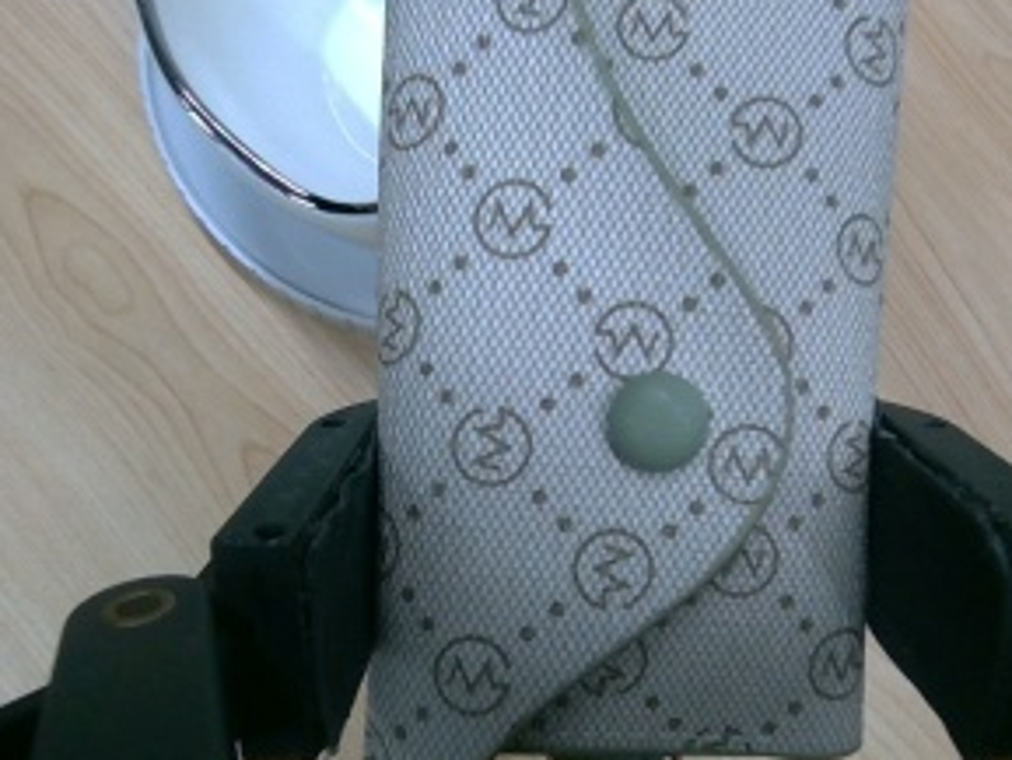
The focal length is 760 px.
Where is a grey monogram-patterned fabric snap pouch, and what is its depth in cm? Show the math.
Location: (639, 159)
Edges: (383, 389), (869, 403)
Size in the image = sqrt((869 - 383)^2 + (403 - 389)^2) = 486 px
Physical size: about 5.2 cm
Distance = focal length * physical size / size in the image = 760 * 5.2 / 486 = 8.1 cm
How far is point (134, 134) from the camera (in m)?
0.226
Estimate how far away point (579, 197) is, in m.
0.077
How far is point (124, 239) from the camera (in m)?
0.223
